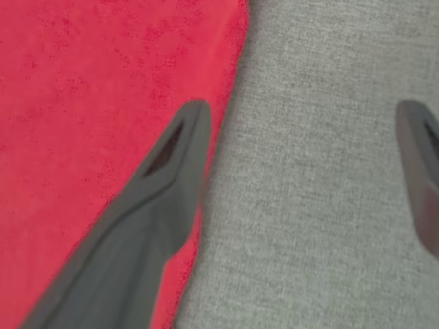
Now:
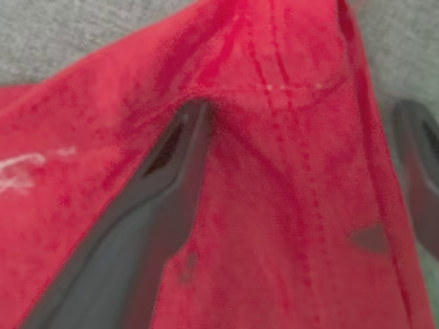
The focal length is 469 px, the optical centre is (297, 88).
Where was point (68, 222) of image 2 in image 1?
[80, 217]
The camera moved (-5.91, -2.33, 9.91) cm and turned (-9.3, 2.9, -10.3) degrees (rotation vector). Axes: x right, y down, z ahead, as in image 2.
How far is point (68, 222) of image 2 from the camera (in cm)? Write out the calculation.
In image 1: (80, 217)
Lens distortion: small
Without the rotation = (80, 217) rotated by (9.3, -2.9, 10.3) degrees = (43, 98)
Disparity in y = 98 - 222 = -124 px
Pixels from centre = 98 - 88 = 10 px
Depth = (focal length * move down - pixels from centre * move ahead) / disparity = (469 * (-2.33) - 10 * 9.91) / (-124) = (-1092.77 - 99.1) / (-124) = -1191.87 / (-124) = 9.6 cm
